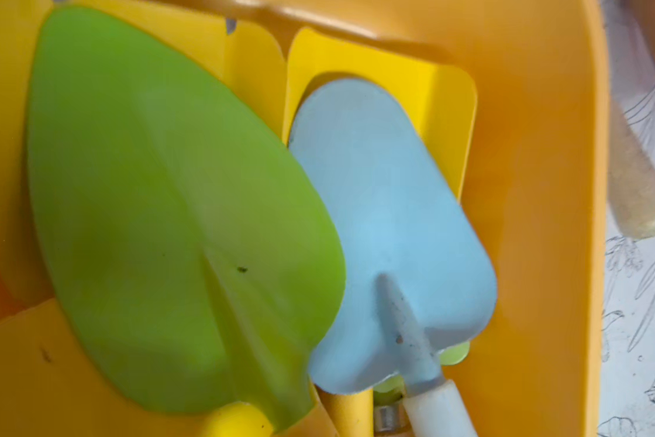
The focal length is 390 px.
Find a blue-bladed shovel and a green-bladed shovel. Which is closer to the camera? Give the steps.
Blue-bladed shovel: pixel (389, 234), depth: about 12.6 cm
Green-bladed shovel: pixel (176, 220), depth: about 10.2 cm
Compare the depths: 10.2 < 12.6
Answer: green-bladed shovel
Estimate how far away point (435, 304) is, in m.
0.13
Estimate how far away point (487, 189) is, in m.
0.14
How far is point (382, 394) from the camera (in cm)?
13.8
